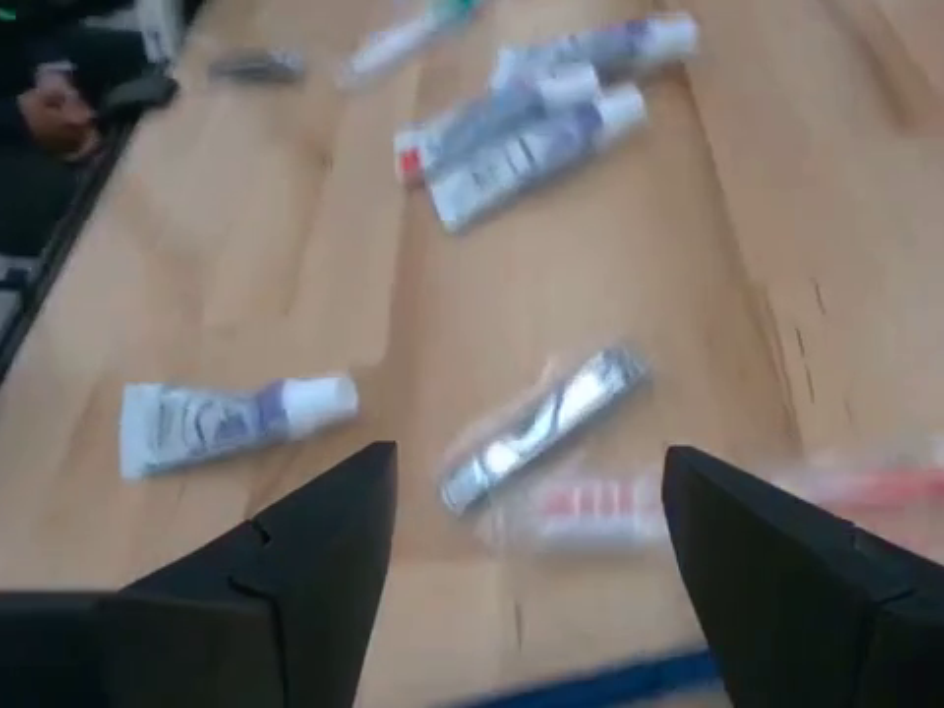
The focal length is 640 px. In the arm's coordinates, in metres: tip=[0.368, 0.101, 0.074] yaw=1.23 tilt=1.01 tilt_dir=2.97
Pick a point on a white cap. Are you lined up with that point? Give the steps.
White cap: at (620, 105)
Where the gripper would land, going straight down: (604, 606)
Gap right in the image ≈ 0.032 m
Gap up in the image ≈ 0.200 m
Image right, in the arm's axes = (cos(yaw), sin(yaw)) = (cos(1.23), sin(1.23)) = (0.334, 0.942)
Image up, in the arm's axes = (-sin(yaw), cos(yaw)) = (-0.942, 0.334)
Move = gap right · image right + gap up · image up = 0.032 · (0.334, 0.942) + 0.200 · (-0.942, 0.334) = (-0.178, 0.097) m
New position = tip + move = (0.368, 0.101) + (-0.178, 0.097) = (0.190, 0.198) m
Distance to move = √((-0.178)² + 0.097²) = 0.203 m
Lined up (within 0.02 m)? 0.203 ≥ 0.02, so no
